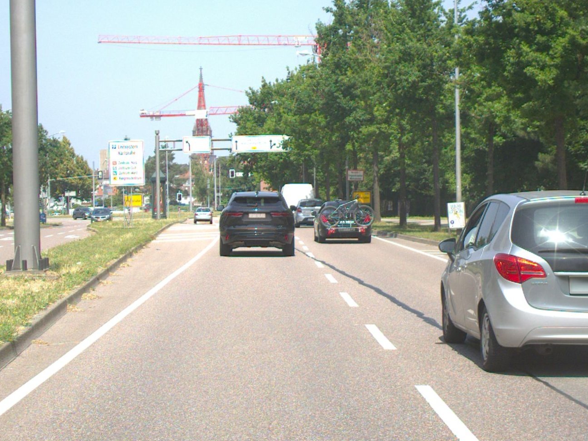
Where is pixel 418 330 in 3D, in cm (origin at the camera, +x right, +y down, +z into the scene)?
(143, 125, 1805)

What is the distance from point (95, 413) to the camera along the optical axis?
11.0 meters

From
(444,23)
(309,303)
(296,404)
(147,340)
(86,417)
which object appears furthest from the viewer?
(444,23)

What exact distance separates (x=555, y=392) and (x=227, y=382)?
8.72 feet

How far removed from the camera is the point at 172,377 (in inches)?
518

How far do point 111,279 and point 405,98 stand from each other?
116 feet

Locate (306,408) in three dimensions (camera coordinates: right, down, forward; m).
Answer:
(0.10, 1.37, 11.47)

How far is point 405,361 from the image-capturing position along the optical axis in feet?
48.0

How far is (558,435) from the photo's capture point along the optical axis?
10194mm

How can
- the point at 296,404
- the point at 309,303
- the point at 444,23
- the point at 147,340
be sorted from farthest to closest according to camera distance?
the point at 444,23
the point at 309,303
the point at 147,340
the point at 296,404

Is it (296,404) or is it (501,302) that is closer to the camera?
(296,404)

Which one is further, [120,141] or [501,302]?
[120,141]

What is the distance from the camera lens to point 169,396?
12008 mm

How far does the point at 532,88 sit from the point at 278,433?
28670 mm

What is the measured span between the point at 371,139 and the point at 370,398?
68086 millimetres

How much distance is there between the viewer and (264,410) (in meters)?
11.2

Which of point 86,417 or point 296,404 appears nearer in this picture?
point 86,417

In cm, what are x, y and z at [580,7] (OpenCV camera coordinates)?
(552, -408, 3030)

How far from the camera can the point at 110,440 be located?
9816 millimetres

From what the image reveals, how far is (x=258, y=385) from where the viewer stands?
12669mm

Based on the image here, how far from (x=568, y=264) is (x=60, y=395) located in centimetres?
417

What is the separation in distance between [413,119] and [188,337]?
47954 millimetres

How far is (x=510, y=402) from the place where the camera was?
11.9 metres
